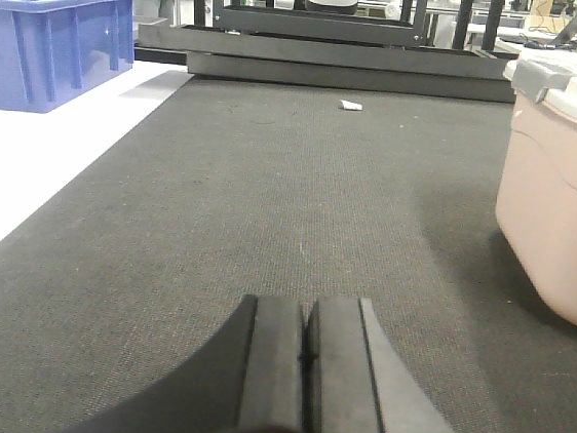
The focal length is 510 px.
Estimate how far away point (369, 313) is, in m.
0.104
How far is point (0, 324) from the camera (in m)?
0.309
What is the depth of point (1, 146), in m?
0.652
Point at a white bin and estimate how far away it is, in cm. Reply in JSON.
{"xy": [567, 197], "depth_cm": 32.8}
